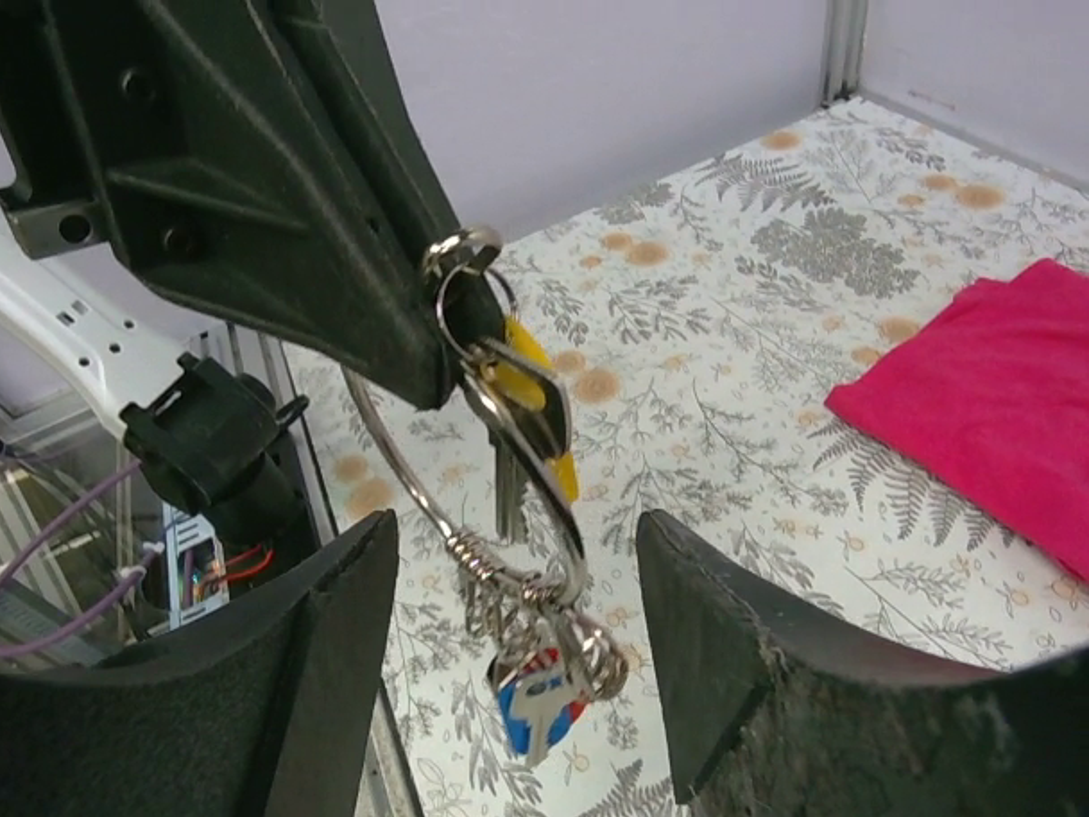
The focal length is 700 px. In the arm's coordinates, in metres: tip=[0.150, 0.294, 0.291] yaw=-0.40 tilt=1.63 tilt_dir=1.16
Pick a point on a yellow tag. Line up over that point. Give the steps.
Yellow tag: at (518, 386)
Where the gripper would land: (518, 525)
Error right in the image ~ 0.009 m
Error up in the image ~ 0.003 m
Image right, in the arm's axes = (cos(yaw), sin(yaw)) = (cos(-0.40), sin(-0.40)) = (0.921, -0.389)
Image up, in the arm's axes = (-sin(yaw), cos(yaw)) = (0.389, 0.921)
Move = error right * image right + error up * image up = 0.009 * (0.921, -0.389) + 0.003 * (0.389, 0.921) = (0.009, -0.001) m
Goal = tip + move = (0.150, 0.294) + (0.009, -0.001) = (0.159, 0.293) m
Distance to move = sqrt(0.009**2 + (-0.001)**2) = 0.009 m
Lined up already (within 0.02 m)? 0.009 < 0.02, so yes
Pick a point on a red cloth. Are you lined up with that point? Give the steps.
Red cloth: at (978, 398)
Where the gripper would land: (518, 525)
Error right in the image ~ 0.253 m
Error up in the image ~ 0.250 m
Image right, in the arm's axes = (cos(yaw), sin(yaw)) = (cos(-0.40), sin(-0.40)) = (0.921, -0.389)
Image up, in the arm's axes = (-sin(yaw), cos(yaw)) = (0.389, 0.921)
Move = error right * image right + error up * image up = 0.253 * (0.921, -0.389) + 0.250 * (0.389, 0.921) = (0.330, 0.132) m
Goal = tip + move = (0.150, 0.294) + (0.330, 0.132) = (0.480, 0.426) m
Distance to move = sqrt(0.330**2 + 0.132**2) = 0.355 m
Lined up (within 0.02 m)? 0.355 >= 0.02, so no
